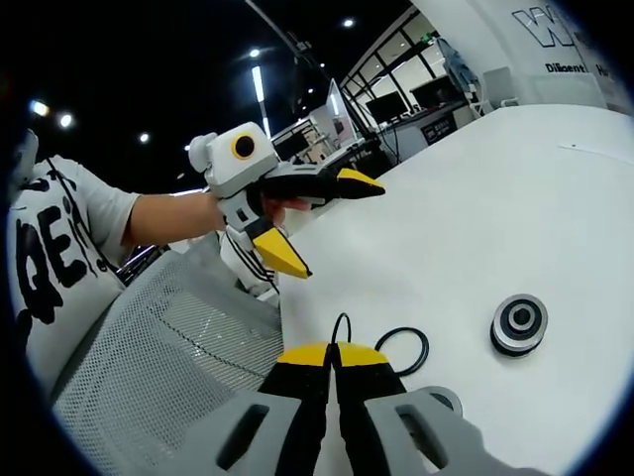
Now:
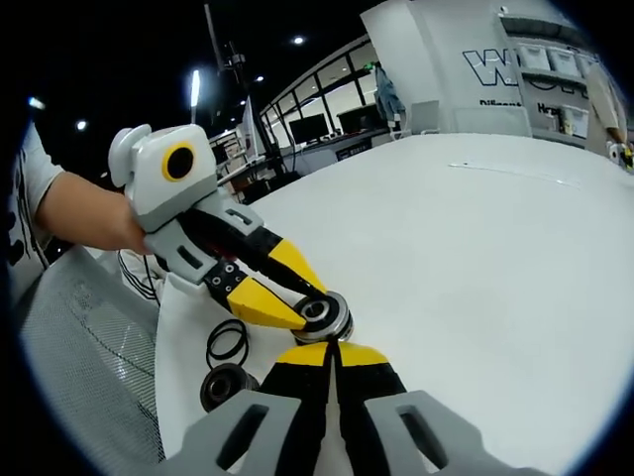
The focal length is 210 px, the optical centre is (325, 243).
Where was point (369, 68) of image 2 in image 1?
[427, 40]
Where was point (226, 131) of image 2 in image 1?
[299, 120]
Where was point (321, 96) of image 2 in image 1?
[388, 74]
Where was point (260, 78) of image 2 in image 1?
[322, 65]
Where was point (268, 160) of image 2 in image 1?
[369, 141]
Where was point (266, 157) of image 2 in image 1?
[365, 138]
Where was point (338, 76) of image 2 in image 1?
[399, 52]
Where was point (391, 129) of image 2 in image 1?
[469, 101]
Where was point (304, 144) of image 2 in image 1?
[385, 123]
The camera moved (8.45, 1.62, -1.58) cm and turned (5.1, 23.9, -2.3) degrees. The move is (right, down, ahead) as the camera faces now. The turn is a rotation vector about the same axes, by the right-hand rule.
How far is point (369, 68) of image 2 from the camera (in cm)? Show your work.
Same point in image 1: (427, 40)
Lens distortion: too large to triangulate
Depth by eye: about 255.1 cm
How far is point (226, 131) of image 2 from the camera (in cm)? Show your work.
Same point in image 1: (299, 120)
Lens distortion: too large to triangulate
Depth by eye: about 432.3 cm
